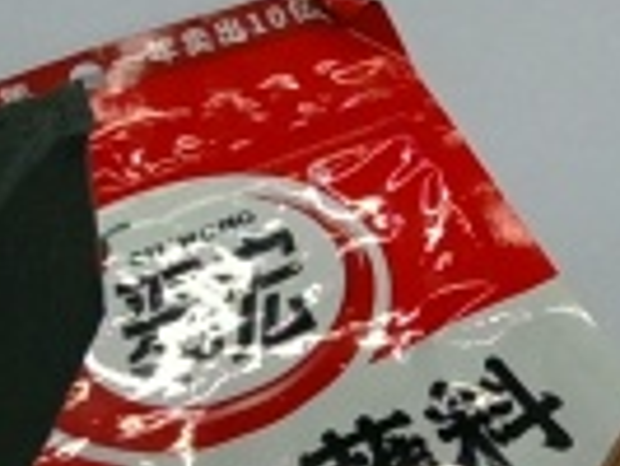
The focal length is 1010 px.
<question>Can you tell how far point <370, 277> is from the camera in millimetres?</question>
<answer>It's 229mm away.</answer>
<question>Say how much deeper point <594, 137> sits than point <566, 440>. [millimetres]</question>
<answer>About 55mm further away.</answer>
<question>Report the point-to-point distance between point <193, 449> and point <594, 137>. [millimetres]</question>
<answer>They're about 132mm apart.</answer>
